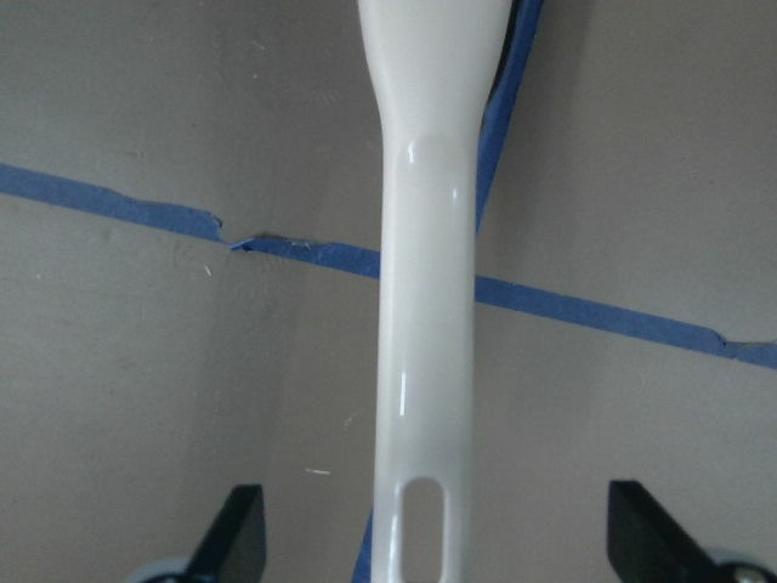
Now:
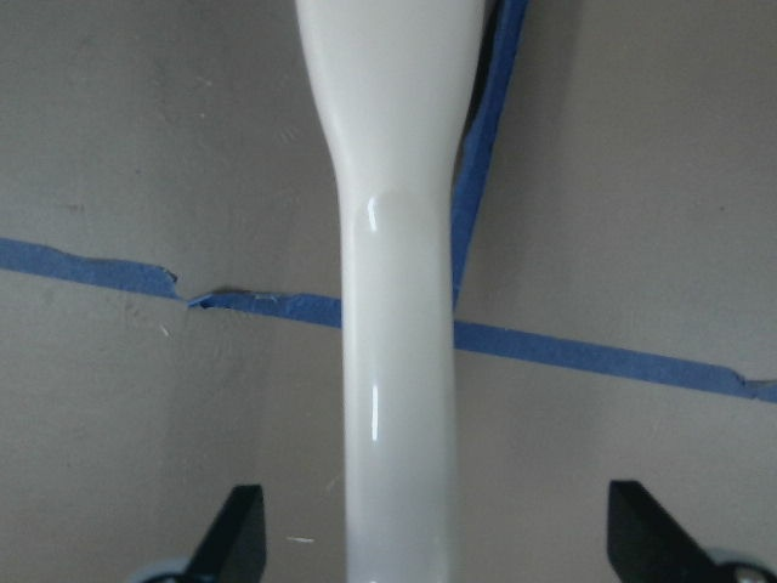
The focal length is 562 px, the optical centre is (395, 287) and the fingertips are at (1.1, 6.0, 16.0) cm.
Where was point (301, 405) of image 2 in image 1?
[326, 345]
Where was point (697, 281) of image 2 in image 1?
[686, 247]
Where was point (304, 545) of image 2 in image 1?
[320, 477]
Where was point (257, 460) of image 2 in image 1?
[284, 395]
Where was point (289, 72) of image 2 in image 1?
[334, 41]
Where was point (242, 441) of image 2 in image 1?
[270, 376]
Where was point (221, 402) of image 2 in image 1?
[254, 339]
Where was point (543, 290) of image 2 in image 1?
[549, 250]
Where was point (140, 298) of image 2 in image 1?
[188, 239]
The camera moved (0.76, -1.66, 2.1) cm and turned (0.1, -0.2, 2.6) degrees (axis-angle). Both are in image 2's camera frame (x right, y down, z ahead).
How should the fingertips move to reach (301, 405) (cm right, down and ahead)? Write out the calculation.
In image 1: (326, 345)
Lens distortion: small
With the camera's turn undone = (326, 345) rotated by (-0.1, 0.2, -2.6) degrees = (331, 349)
Shift in y = 349 - 405 = -56 px
Pixels from centre = 349 - 287 = 62 px
Depth = (focal length × move down - pixels from centre × move ahead) / shift = (562 × (-1.66) - 62 × 2.1) / (-56) = (-932.92 - 130.2) / (-56) = -1063.12 / (-56) = 19.0 cm
Right of the camera = (x - centre x) × depth / focal length = (301 - 395) × 19.0 / 562 = -3.2 cm
Down from the camera = (y - centre y) × depth / focal length = (405 - 287) × 19.0 / 562 = 4.0 cm
Offset = (right, down, depth) - fingertips = (-3.2, 4.0, 19.0) - (1.1, 6.0, 16.0) = (-4.3, -2.0, 3.0) cm
Between the fingers? no
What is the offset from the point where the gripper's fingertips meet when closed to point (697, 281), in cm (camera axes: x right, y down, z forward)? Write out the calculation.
In image 1: (686, 247)
Lens distortion: small
With the camera's turn undone = (686, 247) rotated by (-0.1, 0.2, -2.6) degrees = (686, 235)
Shift in y = 235 - 281 = -46 px
Pixels from centre = 235 - 287 = -52 px
Depth = (focal length × move down - pixels from centre × move ahead) / shift = (562 × (-1.66) - (-52) × 2.1) / (-46) = (-932.92 - (-109.2)) / (-46) = -823.72 / (-46) = 17.9 cm
Right of the camera = (x - centre x) × depth / focal length = (697 - 395) × 17.9 / 562 = 9.6 cm
Down from the camera = (y - centre y) × depth / focal length = (281 - 287) × 17.9 / 562 = -0.2 cm
Offset = (right, down, depth) - fingertips = (9.6, -0.2, 17.9) - (1.1, 6.0, 16.0) = (8.5, -6.2, 1.9) cm
Between the fingers? no
